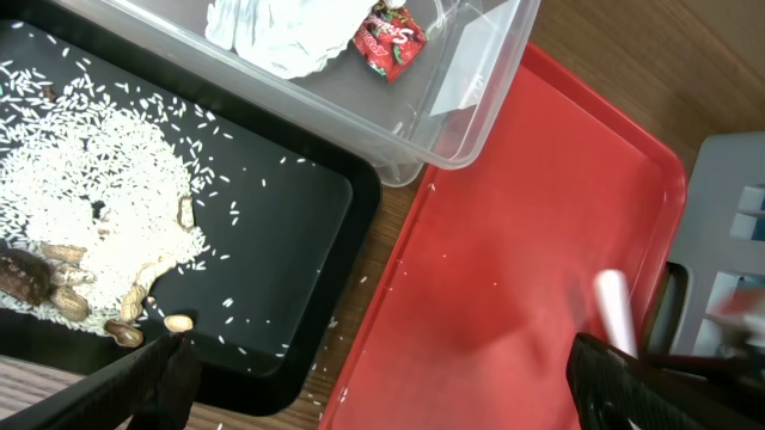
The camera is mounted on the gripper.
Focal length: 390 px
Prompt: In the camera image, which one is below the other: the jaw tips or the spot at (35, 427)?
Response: The spot at (35, 427).

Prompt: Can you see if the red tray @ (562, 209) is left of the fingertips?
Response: No.

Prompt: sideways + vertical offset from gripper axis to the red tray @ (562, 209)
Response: Right 17.6 cm and down 9.0 cm.

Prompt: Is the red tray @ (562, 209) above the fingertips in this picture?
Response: Yes.

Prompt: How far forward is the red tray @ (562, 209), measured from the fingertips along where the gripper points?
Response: 27.6 cm.

